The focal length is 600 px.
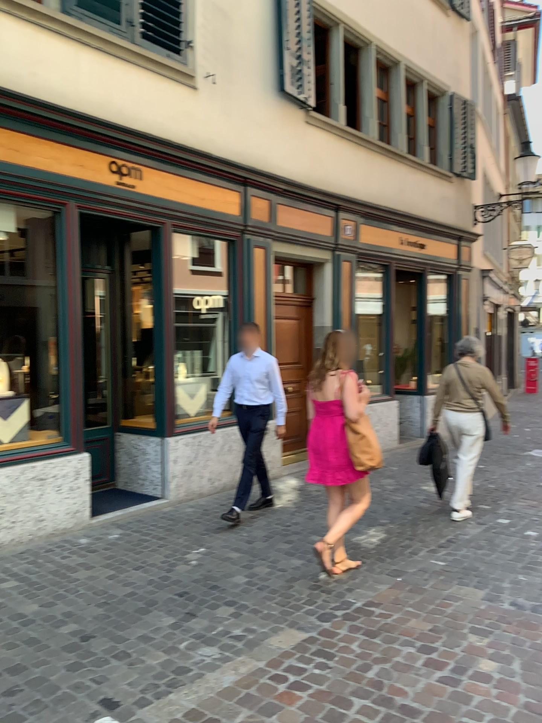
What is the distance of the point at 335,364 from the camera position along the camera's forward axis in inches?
163

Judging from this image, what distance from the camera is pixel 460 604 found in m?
3.62

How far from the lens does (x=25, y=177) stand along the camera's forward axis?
4.67 metres

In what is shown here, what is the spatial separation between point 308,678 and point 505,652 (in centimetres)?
103

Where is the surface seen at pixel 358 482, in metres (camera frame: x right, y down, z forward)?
(0.59, 0.85, 4.15)

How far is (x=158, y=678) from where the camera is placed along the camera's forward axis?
2.88 m

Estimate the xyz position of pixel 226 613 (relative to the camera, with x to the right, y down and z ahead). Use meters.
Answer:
(-0.27, 1.50, 3.57)

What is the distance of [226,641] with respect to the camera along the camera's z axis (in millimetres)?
3230

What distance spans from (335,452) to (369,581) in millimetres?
885

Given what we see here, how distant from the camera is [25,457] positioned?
491cm

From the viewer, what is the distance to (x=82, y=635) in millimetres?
3285

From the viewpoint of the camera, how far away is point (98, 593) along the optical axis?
3.82 meters

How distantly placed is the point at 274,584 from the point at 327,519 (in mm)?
603

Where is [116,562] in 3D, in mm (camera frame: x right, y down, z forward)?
(-1122, 1454, 4336)

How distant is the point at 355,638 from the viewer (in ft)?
10.6

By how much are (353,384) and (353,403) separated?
5.2 inches
